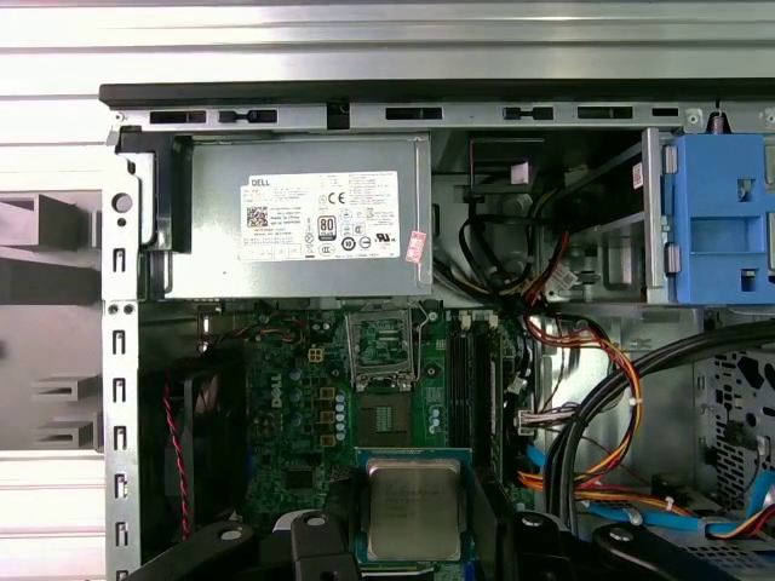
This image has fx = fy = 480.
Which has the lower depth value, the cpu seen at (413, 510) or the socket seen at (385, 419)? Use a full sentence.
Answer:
Between the cpu seen at (413, 510) and the socket seen at (385, 419), the one that comes first in depth is the cpu.
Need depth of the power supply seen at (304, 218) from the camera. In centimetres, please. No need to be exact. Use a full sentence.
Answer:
The camera sees the power supply seen at (304, 218) at a depth of 23cm.
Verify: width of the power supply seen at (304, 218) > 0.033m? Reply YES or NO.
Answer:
YES
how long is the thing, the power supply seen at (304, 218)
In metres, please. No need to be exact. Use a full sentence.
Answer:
Measured along its longest side, the power supply seen at (304, 218) is about 0.12m.
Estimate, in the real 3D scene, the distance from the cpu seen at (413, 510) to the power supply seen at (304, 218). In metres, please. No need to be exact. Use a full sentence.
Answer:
The straight-line distance between the cpu seen at (413, 510) and the power supply seen at (304, 218) is 0.14m.
